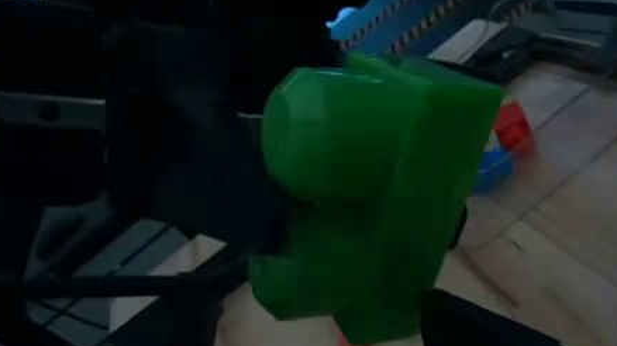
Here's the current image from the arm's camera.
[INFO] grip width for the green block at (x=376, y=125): 4.3 cm
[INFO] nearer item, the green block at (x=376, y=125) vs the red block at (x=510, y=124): the green block
